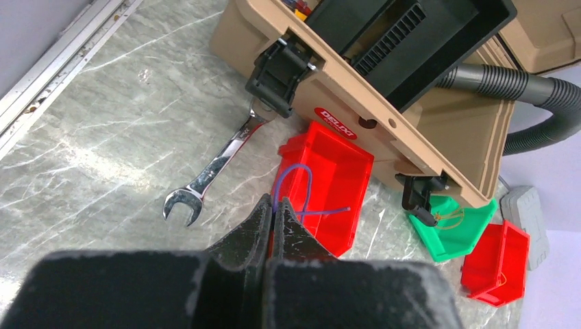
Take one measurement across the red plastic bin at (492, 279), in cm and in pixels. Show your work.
Real size ≈ 13.8 cm
Edge pixels: (465, 259), (526, 266)
Size in the image = sqrt((526 - 465)^2 + (266 - 259)^2) = 61 px
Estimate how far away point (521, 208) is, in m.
0.74
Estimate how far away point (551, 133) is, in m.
0.52
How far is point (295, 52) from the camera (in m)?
0.29
